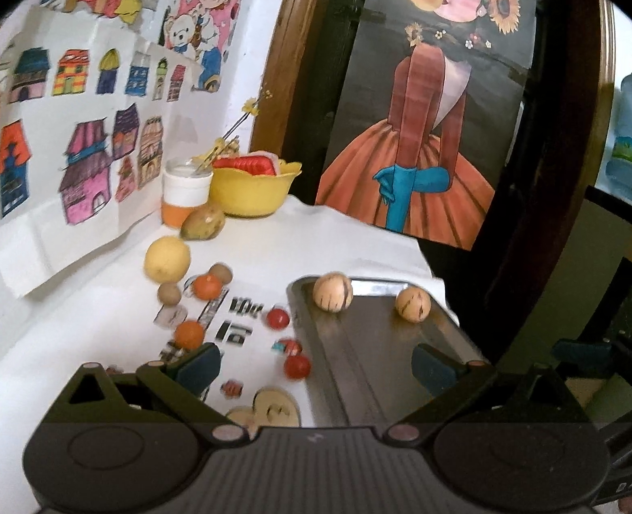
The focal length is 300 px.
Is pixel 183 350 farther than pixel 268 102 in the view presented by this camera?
No

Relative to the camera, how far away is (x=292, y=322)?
32.4 cm

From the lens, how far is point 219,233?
0.464 metres

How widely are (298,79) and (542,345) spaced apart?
970 mm

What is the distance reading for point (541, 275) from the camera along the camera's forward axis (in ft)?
2.394

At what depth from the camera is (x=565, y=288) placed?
0.621 metres

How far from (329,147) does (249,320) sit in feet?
2.281

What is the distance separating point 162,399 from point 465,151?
101.7cm

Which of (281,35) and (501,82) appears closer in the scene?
(281,35)

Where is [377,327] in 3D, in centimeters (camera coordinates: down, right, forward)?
(8.4, 7.3, 34.5)

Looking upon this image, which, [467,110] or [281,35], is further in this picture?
[467,110]

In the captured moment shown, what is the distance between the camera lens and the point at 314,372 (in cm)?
26.0

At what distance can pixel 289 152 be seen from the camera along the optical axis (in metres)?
0.773

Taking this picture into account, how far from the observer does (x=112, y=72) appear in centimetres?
22.1

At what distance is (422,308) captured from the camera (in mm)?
354

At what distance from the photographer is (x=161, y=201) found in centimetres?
45.4

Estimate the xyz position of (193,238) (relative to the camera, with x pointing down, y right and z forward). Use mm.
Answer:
(-29, -186, 431)

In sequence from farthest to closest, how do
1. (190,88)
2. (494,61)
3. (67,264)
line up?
(494,61)
(190,88)
(67,264)

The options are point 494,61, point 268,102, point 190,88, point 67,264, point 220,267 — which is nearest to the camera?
point 67,264

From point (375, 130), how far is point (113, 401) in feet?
3.000

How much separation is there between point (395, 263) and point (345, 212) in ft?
1.513

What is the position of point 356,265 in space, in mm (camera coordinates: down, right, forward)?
(14, 65, 486)

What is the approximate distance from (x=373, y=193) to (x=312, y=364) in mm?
748
